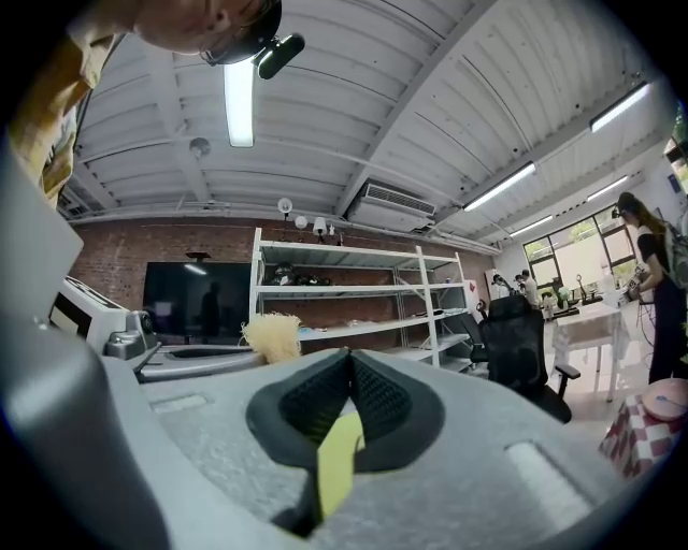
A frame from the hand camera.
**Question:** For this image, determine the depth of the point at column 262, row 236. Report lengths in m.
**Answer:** 2.08 meters.

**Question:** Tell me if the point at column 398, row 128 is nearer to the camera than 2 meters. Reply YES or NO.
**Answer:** YES.

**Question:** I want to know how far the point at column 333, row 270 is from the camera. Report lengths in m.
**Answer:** 2.32 meters.

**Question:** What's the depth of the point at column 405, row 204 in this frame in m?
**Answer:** 2.24 meters.

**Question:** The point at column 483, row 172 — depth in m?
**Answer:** 1.85 meters.

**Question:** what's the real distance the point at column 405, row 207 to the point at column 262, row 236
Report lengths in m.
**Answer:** 2.12 meters.

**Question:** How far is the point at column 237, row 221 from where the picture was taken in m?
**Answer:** 2.00 meters.

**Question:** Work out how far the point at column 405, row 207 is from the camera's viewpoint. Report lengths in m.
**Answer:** 2.28 meters.

